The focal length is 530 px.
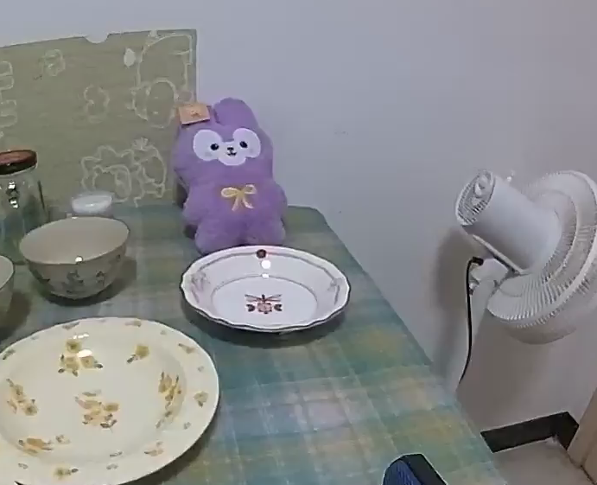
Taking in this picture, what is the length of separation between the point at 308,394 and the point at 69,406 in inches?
8.00

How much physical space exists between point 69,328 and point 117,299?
114mm

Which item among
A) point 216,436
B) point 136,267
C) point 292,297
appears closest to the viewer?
point 216,436

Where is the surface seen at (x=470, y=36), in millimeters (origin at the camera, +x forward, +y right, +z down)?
(817, 301, -343)

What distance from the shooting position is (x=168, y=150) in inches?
30.09

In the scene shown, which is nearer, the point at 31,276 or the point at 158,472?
the point at 158,472

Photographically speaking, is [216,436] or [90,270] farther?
[90,270]

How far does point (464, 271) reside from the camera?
3.310 ft

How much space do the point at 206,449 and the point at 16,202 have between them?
40.1cm

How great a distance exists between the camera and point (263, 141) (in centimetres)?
72.5

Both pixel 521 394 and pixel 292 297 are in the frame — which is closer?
pixel 292 297

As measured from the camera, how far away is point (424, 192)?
2.988 ft

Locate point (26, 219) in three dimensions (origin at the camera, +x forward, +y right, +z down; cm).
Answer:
(59.9, -33.3, -3.5)

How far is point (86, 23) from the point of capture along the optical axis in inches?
25.70

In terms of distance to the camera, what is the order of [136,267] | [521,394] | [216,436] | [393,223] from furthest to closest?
[521,394], [393,223], [136,267], [216,436]

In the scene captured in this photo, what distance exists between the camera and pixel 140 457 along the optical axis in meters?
0.319

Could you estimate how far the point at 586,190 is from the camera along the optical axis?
0.752 meters

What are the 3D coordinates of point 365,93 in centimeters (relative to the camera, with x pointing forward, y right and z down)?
(81.1, 11.1, -23.1)

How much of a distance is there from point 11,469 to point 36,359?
139mm

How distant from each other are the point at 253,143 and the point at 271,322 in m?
0.278

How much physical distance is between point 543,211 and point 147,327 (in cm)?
62.6

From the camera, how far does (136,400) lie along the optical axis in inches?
15.98

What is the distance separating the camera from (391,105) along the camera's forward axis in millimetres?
830
